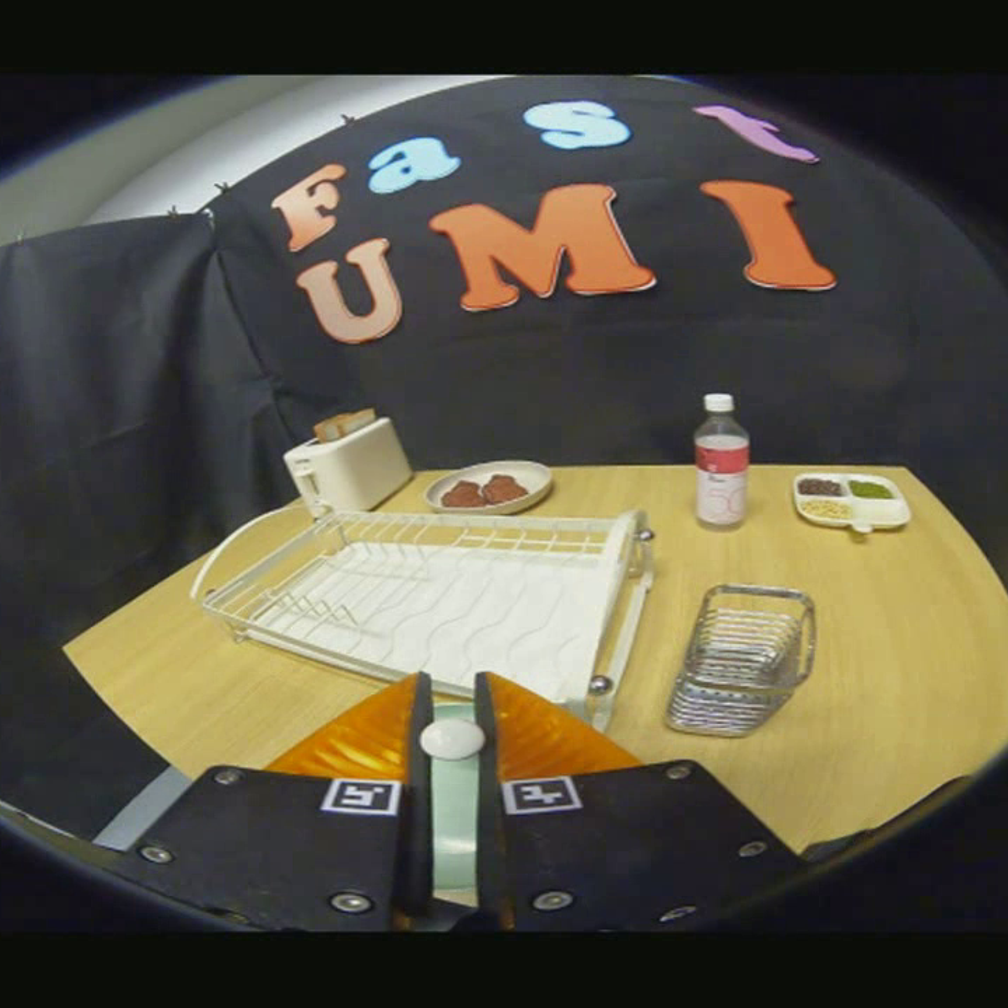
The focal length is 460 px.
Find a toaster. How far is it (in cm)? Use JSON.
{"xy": [349, 471], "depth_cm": 71.6}
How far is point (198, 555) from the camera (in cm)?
109.6
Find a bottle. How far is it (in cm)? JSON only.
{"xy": [723, 443], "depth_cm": 40.9}
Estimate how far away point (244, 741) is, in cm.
34.5
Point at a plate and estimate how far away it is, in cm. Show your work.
Pixel: (529, 473)
Edges: (429, 487), (550, 487)
Size in the image = 550 - 429 = 121 px
Real size ≈ 19.7 cm
Distance from the camera = focal length × real size / size in the image = 460 × 19.7 / 121 = 74.9 cm
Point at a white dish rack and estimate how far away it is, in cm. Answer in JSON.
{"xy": [448, 597], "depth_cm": 47.6}
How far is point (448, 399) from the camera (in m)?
0.851
